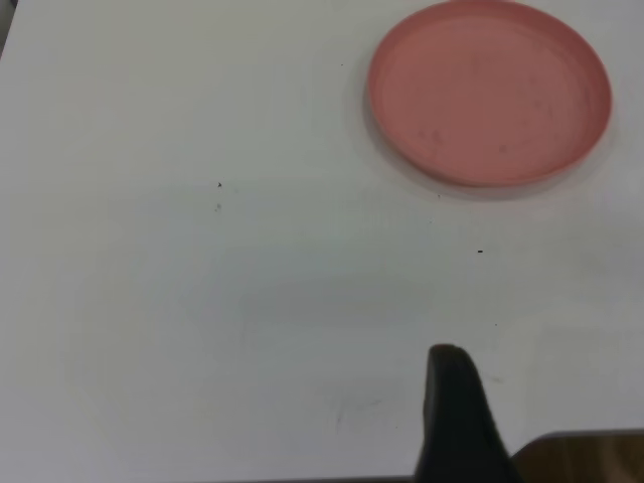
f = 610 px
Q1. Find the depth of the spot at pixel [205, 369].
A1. Around 16.8 in

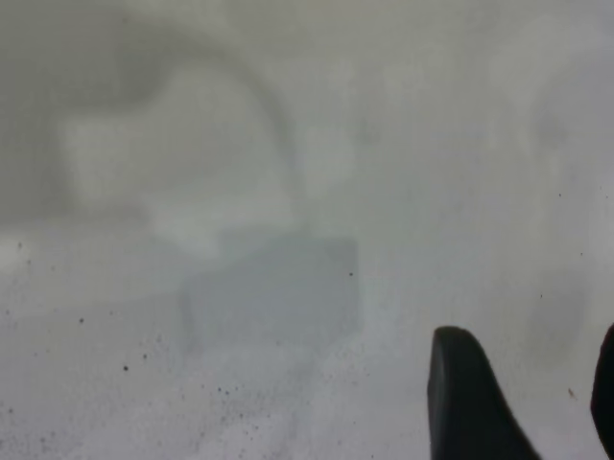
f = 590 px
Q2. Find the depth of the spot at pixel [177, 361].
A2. Around 6.3 in

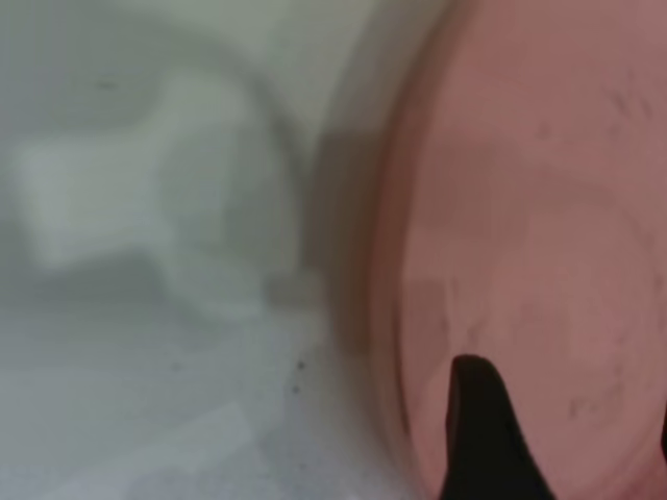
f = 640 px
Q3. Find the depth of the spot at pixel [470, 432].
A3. Around 3.8 in

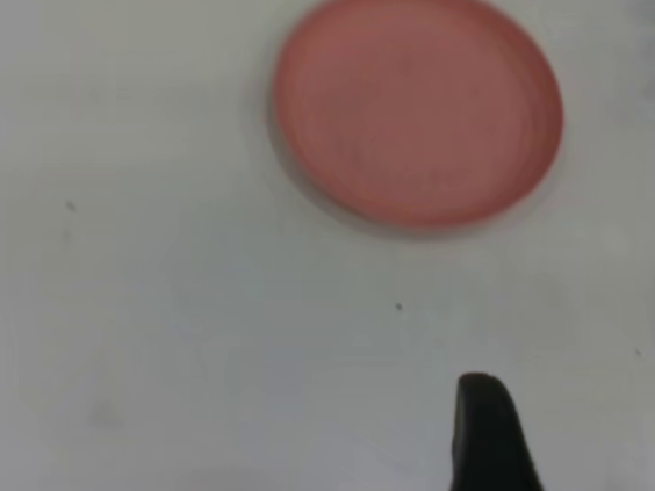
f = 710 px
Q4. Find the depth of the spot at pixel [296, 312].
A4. Around 16.9 in

